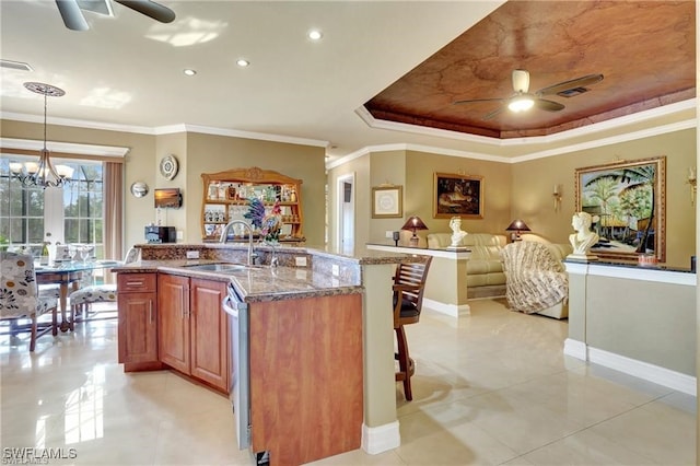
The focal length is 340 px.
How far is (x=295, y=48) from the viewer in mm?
2924

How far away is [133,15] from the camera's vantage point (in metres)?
2.47

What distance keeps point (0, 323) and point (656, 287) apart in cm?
701

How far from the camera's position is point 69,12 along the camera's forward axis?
2053 mm

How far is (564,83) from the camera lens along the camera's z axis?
324cm

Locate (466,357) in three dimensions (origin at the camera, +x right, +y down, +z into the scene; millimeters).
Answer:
(1113, 1186, 3229)

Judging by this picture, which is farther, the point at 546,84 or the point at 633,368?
the point at 546,84

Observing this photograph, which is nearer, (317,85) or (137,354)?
(137,354)

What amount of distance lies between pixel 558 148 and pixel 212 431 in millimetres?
7171

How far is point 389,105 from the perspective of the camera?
512 centimetres

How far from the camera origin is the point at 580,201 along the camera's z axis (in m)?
6.20

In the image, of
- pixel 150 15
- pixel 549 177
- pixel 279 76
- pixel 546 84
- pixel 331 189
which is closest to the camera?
pixel 150 15

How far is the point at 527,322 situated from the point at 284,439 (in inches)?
147

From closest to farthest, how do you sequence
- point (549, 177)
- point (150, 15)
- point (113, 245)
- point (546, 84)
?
point (150, 15) → point (546, 84) → point (113, 245) → point (549, 177)

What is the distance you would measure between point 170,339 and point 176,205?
2.92 metres

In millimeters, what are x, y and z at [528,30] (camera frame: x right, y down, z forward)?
(1623, -1841, 3066)

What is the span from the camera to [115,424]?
2.12 m

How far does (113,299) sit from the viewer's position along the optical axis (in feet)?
12.8

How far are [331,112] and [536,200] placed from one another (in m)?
4.86

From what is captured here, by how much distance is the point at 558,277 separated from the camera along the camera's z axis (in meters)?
4.47

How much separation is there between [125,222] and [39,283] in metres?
1.61

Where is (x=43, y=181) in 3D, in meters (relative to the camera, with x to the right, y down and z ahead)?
(-3.74, -0.63, 4.12)

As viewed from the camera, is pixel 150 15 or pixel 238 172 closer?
pixel 150 15
